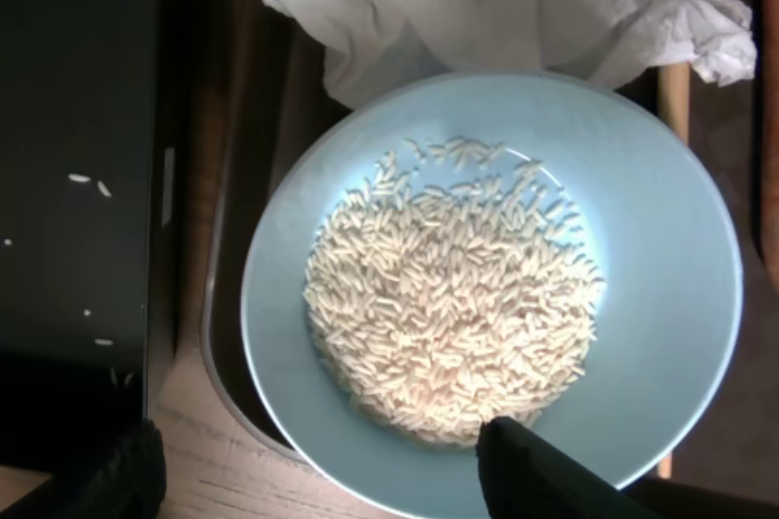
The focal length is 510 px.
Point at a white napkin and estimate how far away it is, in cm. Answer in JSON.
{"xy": [403, 33], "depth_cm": 13.4}
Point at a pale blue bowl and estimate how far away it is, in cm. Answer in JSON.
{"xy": [635, 179], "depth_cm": 12.7}
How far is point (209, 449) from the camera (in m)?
0.199
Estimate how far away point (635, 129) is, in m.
0.112
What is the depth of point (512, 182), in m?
0.155
